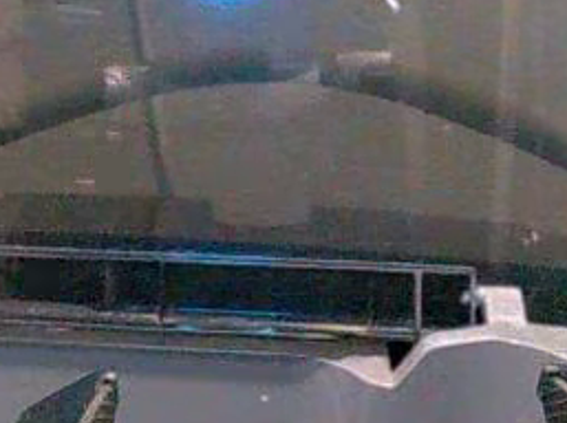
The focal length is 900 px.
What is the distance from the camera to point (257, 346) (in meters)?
0.35

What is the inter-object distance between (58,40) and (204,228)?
0.09 m

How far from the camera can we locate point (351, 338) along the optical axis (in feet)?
1.12

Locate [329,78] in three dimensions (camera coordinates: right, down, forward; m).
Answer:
(0.017, -0.051, 0.344)

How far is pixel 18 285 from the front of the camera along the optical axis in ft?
1.17

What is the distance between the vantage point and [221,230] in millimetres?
360

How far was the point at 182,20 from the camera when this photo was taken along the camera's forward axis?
0.34 meters

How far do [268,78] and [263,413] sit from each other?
0.13 metres

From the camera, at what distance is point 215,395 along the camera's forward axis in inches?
13.81

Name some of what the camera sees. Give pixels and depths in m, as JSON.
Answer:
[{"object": "lid hinge", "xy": [62, 283], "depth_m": 0.354}]

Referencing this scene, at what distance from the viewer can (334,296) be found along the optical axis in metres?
0.34

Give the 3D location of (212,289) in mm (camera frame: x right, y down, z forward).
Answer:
(-28, 31, 350)

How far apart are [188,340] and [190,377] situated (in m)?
0.02

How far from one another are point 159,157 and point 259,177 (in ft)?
0.13

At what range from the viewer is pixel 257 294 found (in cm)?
34.8
